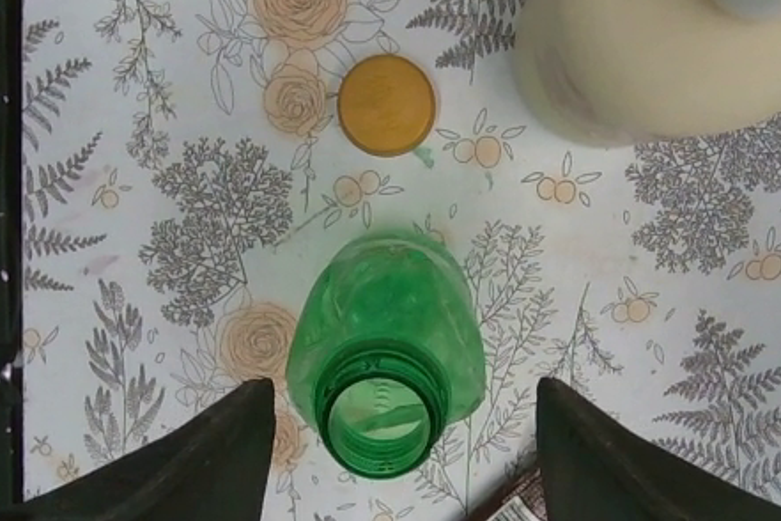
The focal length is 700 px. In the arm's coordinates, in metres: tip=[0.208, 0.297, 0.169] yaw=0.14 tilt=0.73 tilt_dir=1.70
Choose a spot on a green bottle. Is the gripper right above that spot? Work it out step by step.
Green bottle: at (383, 351)
Where the gripper would land: (403, 392)
Gap right in the picture ≈ -0.004 m
Gap up in the picture ≈ 0.007 m
Picture right, in the arm's axes = (cos(yaw), sin(yaw)) = (cos(0.14), sin(0.14)) = (0.990, 0.140)
Picture up, in the arm's axes = (-sin(yaw), cos(yaw)) = (-0.140, 0.990)
Move = gap right · picture right + gap up · picture up = -0.004 · (0.990, 0.140) + 0.007 · (-0.140, 0.990) = (-0.005, 0.006) m
Target = tip + move = (0.208, 0.297) + (-0.005, 0.006) = (0.203, 0.303) m
Length of the move = √((-0.005)² + 0.006²) = 0.008 m
Lined up (within 0.02 m)? 0.008 < 0.02, so yes
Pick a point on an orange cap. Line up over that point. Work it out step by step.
Orange cap: at (385, 105)
Where the gripper would land: (403, 392)
Gap right in the picture ≈ -0.008 m
Gap up in the picture ≈ 0.079 m
Picture right, in the arm's axes = (cos(yaw), sin(yaw)) = (cos(0.14), sin(0.14)) = (0.990, 0.140)
Picture up, in the arm's axes = (-sin(yaw), cos(yaw)) = (-0.140, 0.990)
Move = gap right · picture right + gap up · picture up = -0.008 · (0.990, 0.140) + 0.079 · (-0.140, 0.990) = (-0.019, 0.077) m
Target = tip + move = (0.208, 0.297) + (-0.019, 0.077) = (0.189, 0.374) m
Length of the move = √((-0.019)² + 0.077²) = 0.079 m
Lined up before moving (within 0.02 m)? 0.079 ≥ 0.02, so no
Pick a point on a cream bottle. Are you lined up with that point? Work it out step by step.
Cream bottle: at (675, 32)
Where the gripper would land: (403, 392)
Gap right in the picture ≈ 0.065 m
Gap up in the picture ≈ 0.081 m
Picture right, in the arm's axes = (cos(yaw), sin(yaw)) = (cos(0.14), sin(0.14)) = (0.990, 0.140)
Picture up, in the arm's axes = (-sin(yaw), cos(yaw)) = (-0.140, 0.990)
Move = gap right · picture right + gap up · picture up = 0.065 · (0.990, 0.140) + 0.081 · (-0.140, 0.990) = (0.053, 0.089) m
Target = tip + move = (0.208, 0.297) + (0.053, 0.089) = (0.261, 0.386) m
Length of the move = √(0.053² + 0.089²) = 0.104 m
Lined up (within 0.02 m)? 0.104 ≥ 0.02, so no
